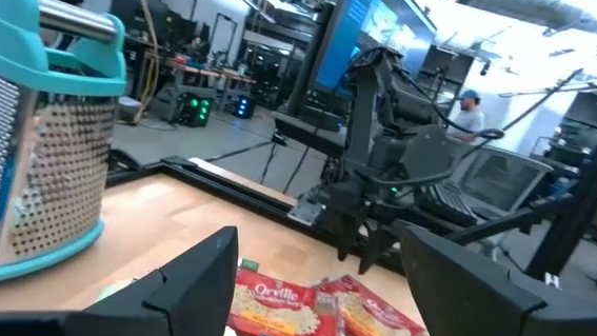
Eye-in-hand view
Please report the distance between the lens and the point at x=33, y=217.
0.30 meters.

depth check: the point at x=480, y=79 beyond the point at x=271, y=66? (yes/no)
No.

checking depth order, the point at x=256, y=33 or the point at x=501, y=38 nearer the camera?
The point at x=501, y=38.

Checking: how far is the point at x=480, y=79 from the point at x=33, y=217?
5.14 meters.

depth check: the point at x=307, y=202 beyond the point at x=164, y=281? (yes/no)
Yes.

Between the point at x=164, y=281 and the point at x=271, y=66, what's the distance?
5.82 meters.

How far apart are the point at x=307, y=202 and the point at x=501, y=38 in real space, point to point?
4.71 meters.

